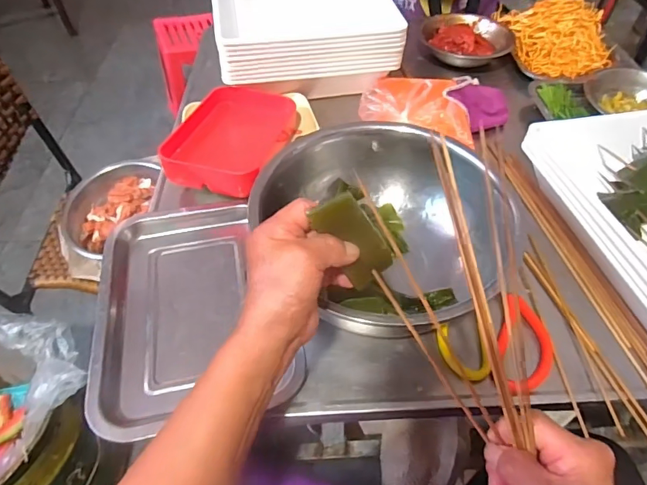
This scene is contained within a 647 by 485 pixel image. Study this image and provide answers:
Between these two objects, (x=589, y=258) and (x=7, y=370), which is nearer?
(x=589, y=258)

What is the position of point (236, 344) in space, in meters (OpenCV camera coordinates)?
(-0.055, 0.064, 0.288)

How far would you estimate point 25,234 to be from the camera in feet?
4.29

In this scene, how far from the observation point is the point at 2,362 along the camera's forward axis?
2.403 ft

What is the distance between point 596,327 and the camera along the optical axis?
0.46 metres

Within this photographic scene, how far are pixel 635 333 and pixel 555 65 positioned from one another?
48.9cm

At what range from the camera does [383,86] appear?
68.1cm

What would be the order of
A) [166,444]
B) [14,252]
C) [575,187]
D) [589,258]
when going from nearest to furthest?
[166,444] < [589,258] < [575,187] < [14,252]

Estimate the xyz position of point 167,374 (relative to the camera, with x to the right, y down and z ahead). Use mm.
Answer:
(-142, 121, 421)

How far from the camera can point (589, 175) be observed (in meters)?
0.56

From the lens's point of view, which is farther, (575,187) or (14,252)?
(14,252)

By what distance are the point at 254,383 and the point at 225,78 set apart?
48.1 cm

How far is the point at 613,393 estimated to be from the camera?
0.40 meters

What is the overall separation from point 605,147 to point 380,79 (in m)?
0.33

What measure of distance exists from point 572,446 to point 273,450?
1.008 ft

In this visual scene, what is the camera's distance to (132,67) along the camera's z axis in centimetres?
178.6

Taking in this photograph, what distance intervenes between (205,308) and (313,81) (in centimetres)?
38.3

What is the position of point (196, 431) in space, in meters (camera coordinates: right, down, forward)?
(-0.076, 0.113, 0.273)

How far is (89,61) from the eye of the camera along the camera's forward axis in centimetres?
189.1

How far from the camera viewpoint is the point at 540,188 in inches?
22.20

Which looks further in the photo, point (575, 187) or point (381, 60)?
point (381, 60)

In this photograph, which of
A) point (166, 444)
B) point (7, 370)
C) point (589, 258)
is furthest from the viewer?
point (7, 370)

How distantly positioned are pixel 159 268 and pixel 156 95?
4.714ft
